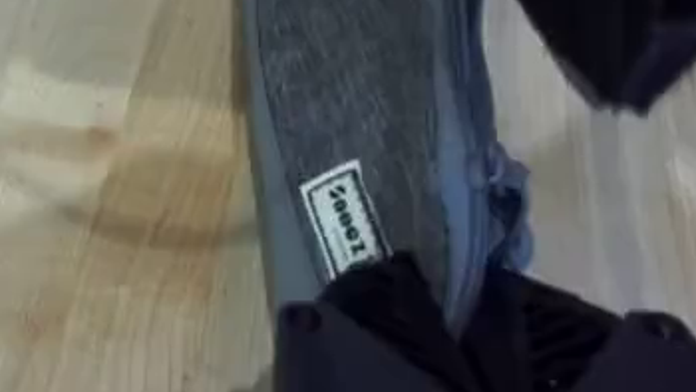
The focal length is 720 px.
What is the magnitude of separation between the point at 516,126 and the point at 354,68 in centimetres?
11.3

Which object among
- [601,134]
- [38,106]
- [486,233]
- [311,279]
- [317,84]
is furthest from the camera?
[601,134]

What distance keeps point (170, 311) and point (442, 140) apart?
0.369 feet

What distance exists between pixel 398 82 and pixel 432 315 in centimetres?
7.2

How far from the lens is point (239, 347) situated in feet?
0.78

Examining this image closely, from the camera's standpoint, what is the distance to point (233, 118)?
28.4 centimetres

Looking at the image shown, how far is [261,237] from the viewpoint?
0.26 m

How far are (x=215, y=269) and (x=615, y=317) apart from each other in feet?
0.43

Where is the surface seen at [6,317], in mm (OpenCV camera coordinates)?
(-110, 39, 222)

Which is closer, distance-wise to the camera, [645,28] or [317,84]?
[645,28]

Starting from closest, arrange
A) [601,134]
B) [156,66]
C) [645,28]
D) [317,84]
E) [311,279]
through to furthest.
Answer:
[645,28]
[311,279]
[317,84]
[156,66]
[601,134]

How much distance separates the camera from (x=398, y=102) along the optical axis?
20.9cm

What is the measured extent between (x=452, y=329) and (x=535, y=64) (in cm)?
19.0

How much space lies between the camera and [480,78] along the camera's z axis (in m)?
0.20

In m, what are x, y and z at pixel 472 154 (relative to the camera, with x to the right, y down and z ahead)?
(0.029, -0.010, 0.178)

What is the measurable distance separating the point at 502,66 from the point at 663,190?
84 mm

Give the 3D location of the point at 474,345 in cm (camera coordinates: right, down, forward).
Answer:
(2.9, 3.4, 17.0)

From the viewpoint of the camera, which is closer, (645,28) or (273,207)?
(645,28)

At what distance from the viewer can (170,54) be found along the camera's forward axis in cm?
29.3

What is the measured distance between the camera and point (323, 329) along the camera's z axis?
0.513ft

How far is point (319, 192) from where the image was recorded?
225mm

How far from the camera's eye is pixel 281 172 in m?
0.24

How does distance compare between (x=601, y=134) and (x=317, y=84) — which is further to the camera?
(x=601, y=134)
